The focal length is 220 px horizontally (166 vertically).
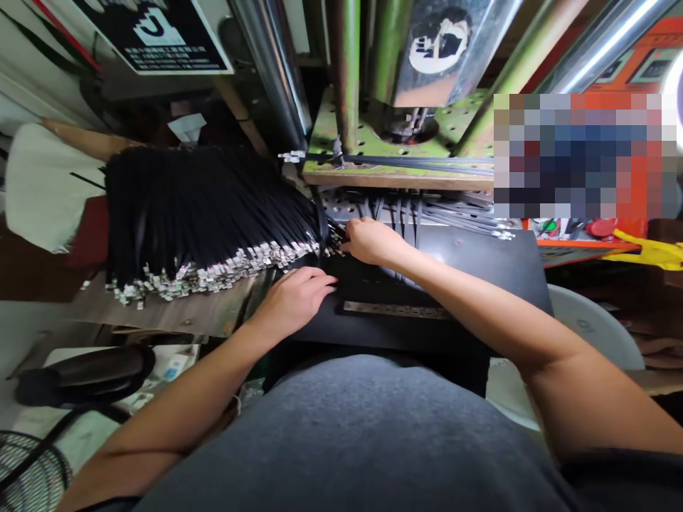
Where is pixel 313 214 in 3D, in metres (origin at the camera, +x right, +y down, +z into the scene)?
(-0.047, -0.092, 0.369)

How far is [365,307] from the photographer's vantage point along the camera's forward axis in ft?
1.028

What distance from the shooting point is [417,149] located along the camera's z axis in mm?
294

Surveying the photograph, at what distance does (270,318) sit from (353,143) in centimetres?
30.3

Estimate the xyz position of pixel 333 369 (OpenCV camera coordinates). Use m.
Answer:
(-0.009, 0.169, 0.252)

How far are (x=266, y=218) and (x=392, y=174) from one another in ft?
0.641

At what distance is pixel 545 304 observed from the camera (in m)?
0.330

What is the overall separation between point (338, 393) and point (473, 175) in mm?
352

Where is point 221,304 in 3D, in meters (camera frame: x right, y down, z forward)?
(-0.180, 0.097, 0.337)

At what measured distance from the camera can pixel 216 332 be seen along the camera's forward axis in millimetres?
323

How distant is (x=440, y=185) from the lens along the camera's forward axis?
285mm

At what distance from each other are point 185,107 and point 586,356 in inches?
52.61

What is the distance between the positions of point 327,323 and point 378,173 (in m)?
0.284

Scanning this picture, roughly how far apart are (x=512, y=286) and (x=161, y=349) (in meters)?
1.048

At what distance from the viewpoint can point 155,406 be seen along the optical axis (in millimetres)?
236

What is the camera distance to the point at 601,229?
0.399 metres

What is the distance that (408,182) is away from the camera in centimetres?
28.9

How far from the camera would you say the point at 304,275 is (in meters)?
0.296
